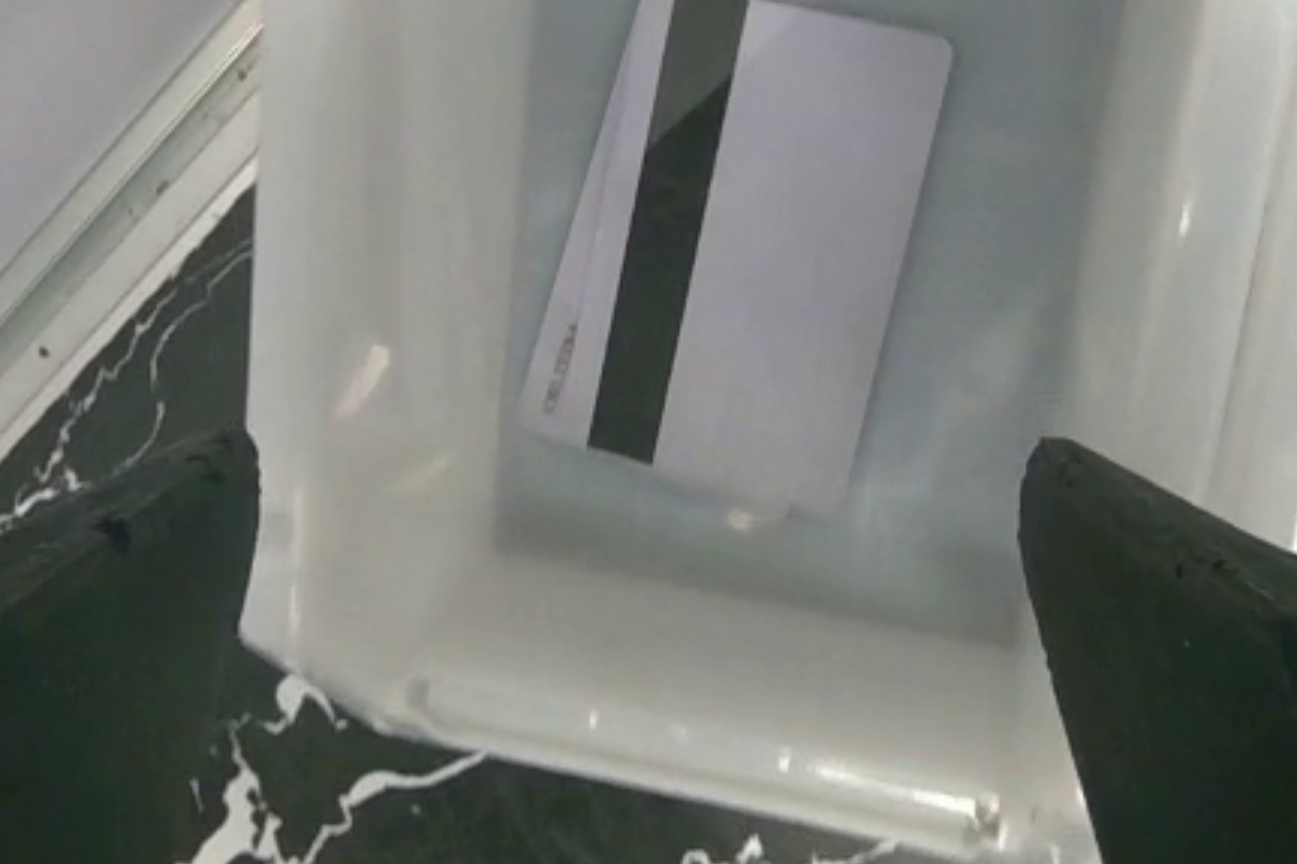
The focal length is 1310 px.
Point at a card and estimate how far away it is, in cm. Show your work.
Position in the image: (723, 299)
Opposite edges: (676, 478), (792, 7)
Span in pixels = √((792 − 676)² + (478 − 7)²) = 485 px
Actual span ≈ 8.6 cm
Depth = focal length × actual span / span in pixels = 1310 × 8.6 / 485 = 23.2 cm
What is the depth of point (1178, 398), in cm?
14.7
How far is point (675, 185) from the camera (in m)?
0.229
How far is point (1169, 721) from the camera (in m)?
0.109
